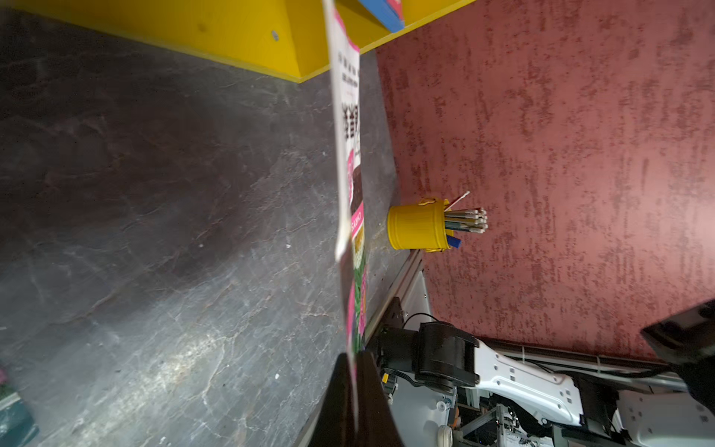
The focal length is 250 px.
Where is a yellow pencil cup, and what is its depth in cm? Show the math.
Location: (415, 222)
Edges: (388, 229), (444, 224)
Size in pixels = sqrt((444 - 388)^2 + (229 - 224)^2) = 56 px
Real size ≈ 11.2 cm
Depth = focal length * real size / size in pixels = 250 * 11.2 / 56 = 50.0 cm
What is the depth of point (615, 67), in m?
0.429
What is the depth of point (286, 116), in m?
0.295
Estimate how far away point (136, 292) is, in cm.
16.5
